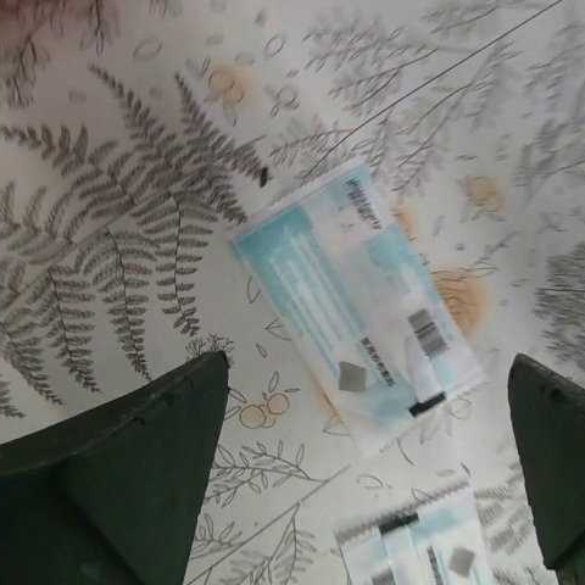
What's the distance to the packet at (x=324, y=249) from the camera position?
Answer:
19.9 cm.
How long is the packet at (x=324, y=249) in reality?
Answer:
10.2 cm.
What's the minimum gripper opening that fits around the packet at (x=324, y=249)?
Answer:
5.8 cm.
